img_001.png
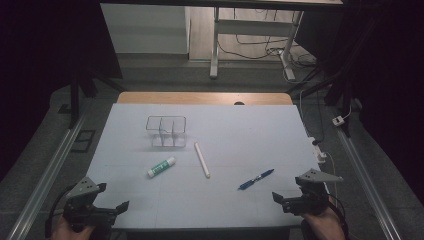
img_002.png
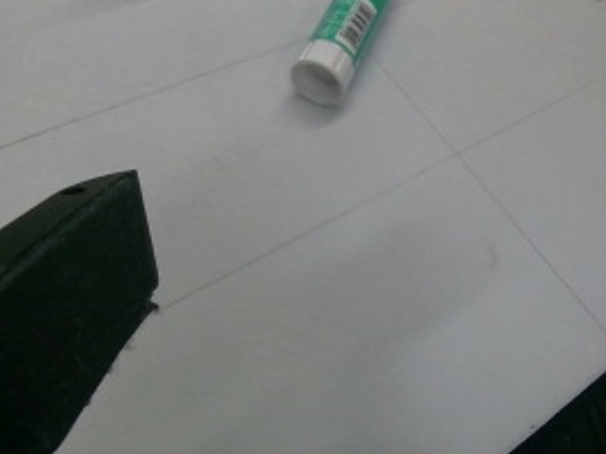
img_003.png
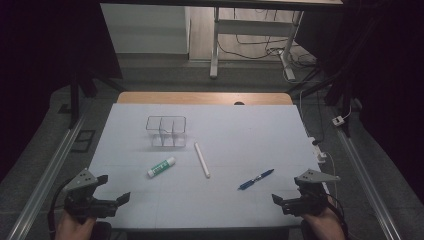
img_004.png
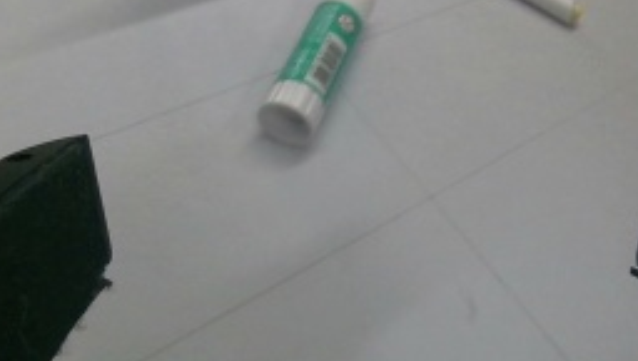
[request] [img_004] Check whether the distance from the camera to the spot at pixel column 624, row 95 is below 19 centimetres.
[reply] No.
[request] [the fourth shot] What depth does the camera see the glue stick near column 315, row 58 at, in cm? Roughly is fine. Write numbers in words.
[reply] Twenty-three centimetres.
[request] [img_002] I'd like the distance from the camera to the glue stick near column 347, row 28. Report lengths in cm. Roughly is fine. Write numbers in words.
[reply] Twenty-two centimetres.
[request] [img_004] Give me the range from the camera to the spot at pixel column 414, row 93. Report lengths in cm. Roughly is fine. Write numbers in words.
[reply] Twenty-seven centimetres.
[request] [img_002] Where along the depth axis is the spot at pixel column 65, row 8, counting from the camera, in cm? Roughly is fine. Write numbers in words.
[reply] Twenty-five centimetres.
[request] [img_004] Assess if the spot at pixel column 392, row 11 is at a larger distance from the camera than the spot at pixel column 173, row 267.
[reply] Yes.
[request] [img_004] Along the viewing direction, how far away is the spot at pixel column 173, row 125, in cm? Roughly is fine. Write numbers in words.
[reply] Twenty-four centimetres.
